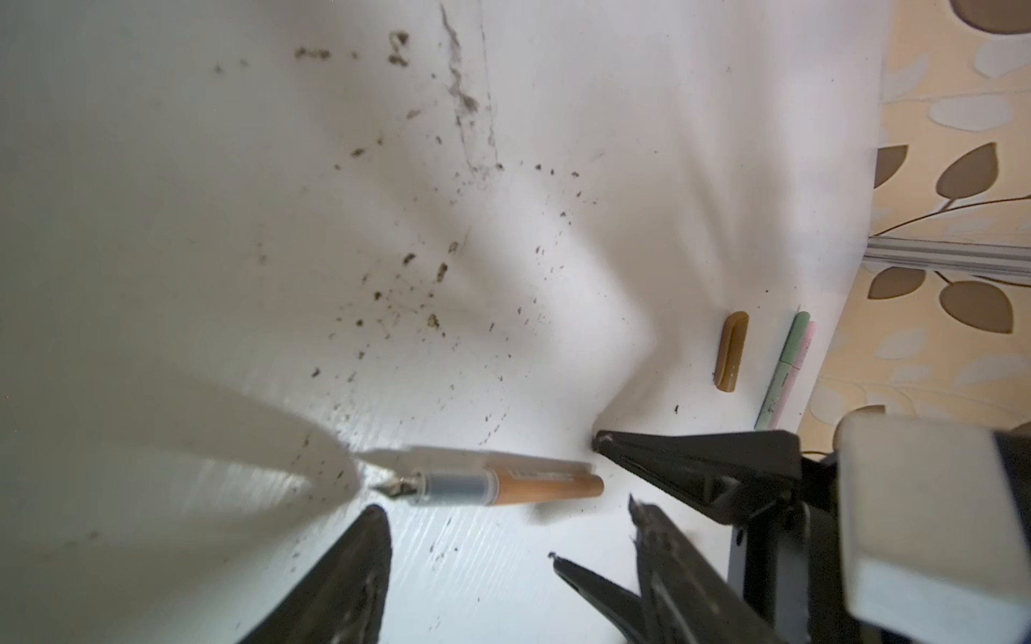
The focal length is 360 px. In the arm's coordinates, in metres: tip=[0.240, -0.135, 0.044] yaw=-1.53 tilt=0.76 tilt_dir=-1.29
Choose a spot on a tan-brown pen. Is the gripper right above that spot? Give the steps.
Tan-brown pen: pixel (502, 484)
Going straight down, the gripper lands at: (440, 462)
Gap right in the image ≈ 0.019 m
Gap up in the image ≈ -0.015 m
Image right, in the arm's axes = (cos(yaw), sin(yaw)) = (cos(-1.53), sin(-1.53)) = (0.041, -0.999)
Image up, in the arm's axes = (-sin(yaw), cos(yaw)) = (0.999, 0.041)
Move = gap right × image right + gap up × image up = 0.019 × (0.041, -0.999) + (-0.015) × (0.999, 0.041) = (-0.014, -0.020) m
Target = tip + move = (0.240, -0.135) + (-0.014, -0.020) = (0.226, -0.155) m
Distance to move = √((-0.014)² + (-0.020)²) = 0.024 m
Lined up (within 0.02 m)? 0.024 ≥ 0.02, so no
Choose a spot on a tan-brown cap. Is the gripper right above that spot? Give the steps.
Tan-brown cap: pixel (732, 352)
Going straight down, the gripper lands at: (440, 462)
Gap right in the image ≈ 0.235 m
Gap up in the image ≈ -0.024 m (measured parallel to the ground, though from here the point appears above the landing spot)
Image right, in the arm's axes = (cos(yaw), sin(yaw)) = (cos(-1.53), sin(-1.53)) = (0.041, -0.999)
Image up, in the arm's axes = (-sin(yaw), cos(yaw)) = (0.999, 0.041)
Move = gap right × image right + gap up × image up = 0.235 × (0.041, -0.999) + (-0.024) × (0.999, 0.041) = (-0.014, -0.236) m
Target = tip + move = (0.240, -0.135) + (-0.014, -0.236) = (0.226, -0.371) m
Distance to move = √((-0.014)² + (-0.236)²) = 0.236 m
Lined up (within 0.02 m)? 0.236 ≥ 0.02, so no
